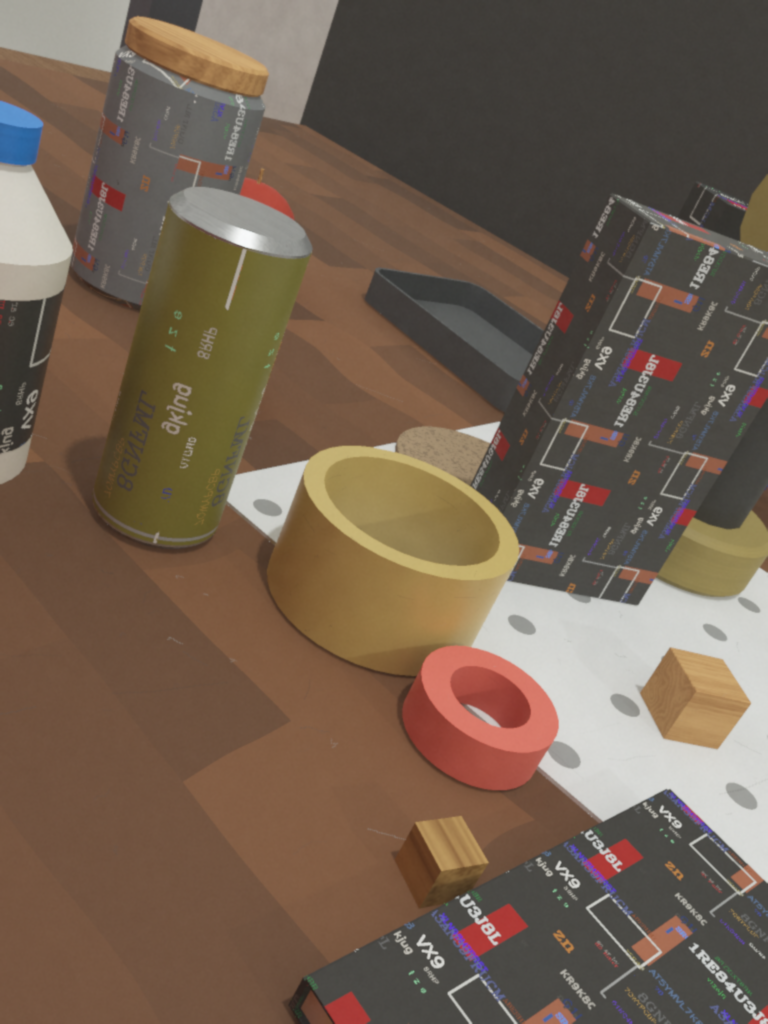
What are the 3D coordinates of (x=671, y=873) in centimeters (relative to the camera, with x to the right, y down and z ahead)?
(9.4, 11.9, 31.6)

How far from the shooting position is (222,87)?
0.528 meters

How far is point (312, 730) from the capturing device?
0.332m

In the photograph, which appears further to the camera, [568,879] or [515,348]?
[515,348]

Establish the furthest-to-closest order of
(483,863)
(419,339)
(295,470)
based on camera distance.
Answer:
1. (419,339)
2. (295,470)
3. (483,863)

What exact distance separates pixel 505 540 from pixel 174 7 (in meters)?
2.806

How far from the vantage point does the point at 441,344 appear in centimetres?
70.6

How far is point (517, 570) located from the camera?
18.29 inches

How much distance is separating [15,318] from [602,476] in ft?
0.847

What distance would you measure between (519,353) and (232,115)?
0.333 m

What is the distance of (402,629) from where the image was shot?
36.2cm

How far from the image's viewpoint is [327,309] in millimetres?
720

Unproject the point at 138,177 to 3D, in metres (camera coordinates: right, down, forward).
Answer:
(-0.138, -0.189, 0.543)

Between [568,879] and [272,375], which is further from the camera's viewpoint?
[272,375]

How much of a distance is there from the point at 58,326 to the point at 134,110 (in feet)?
0.414

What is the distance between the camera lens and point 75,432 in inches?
17.34

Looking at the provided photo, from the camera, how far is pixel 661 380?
0.421 meters
